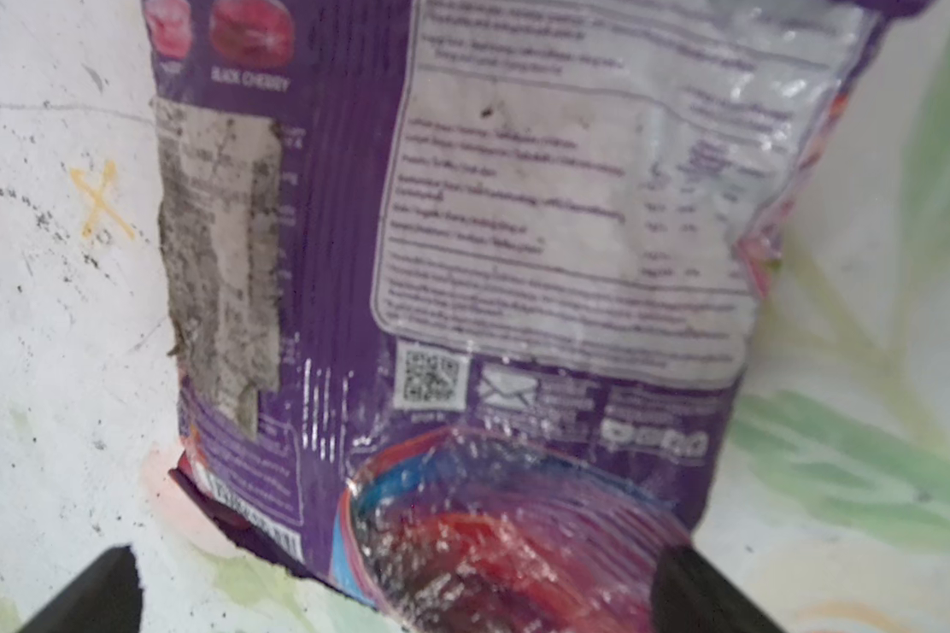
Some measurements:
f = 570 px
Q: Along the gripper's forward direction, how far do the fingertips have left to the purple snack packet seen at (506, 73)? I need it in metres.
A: 0.023
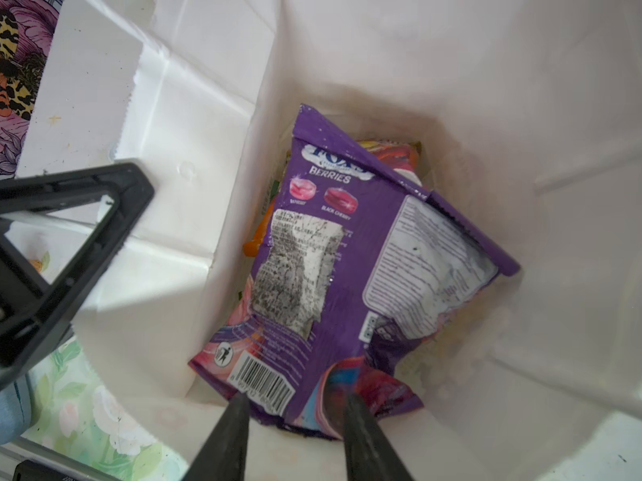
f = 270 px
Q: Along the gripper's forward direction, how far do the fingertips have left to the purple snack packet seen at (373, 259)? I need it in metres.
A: 0.052
